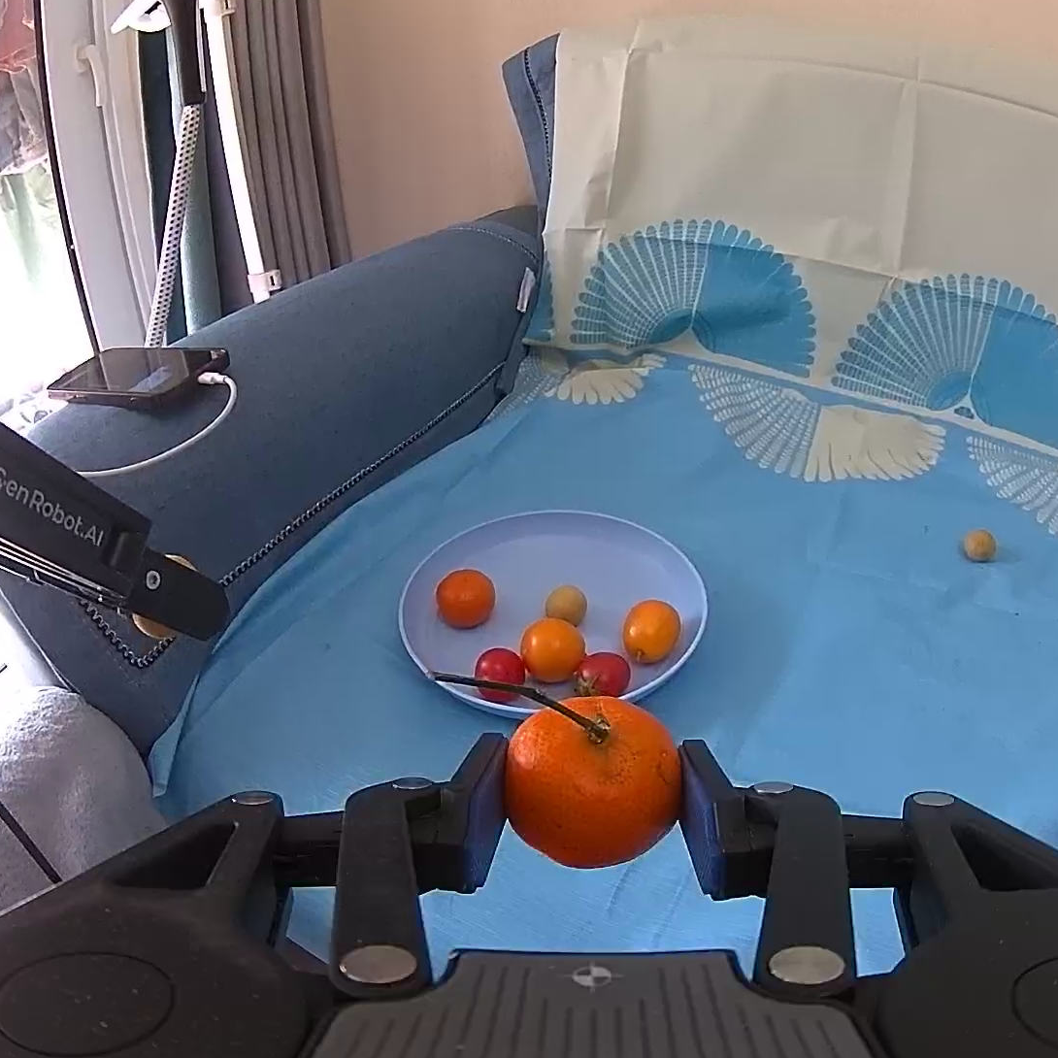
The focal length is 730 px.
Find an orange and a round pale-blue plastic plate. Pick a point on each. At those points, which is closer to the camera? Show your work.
Orange: pixel (589, 803), depth ≈ 11.8 cm
Round pale-blue plastic plate: pixel (530, 552), depth ≈ 51.6 cm
Depths: 11.8 < 51.6
Closer: orange
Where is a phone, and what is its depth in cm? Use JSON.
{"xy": [130, 378], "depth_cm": 41.9}
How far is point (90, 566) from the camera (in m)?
0.14
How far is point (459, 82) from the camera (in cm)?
85.1
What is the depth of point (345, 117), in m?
0.94
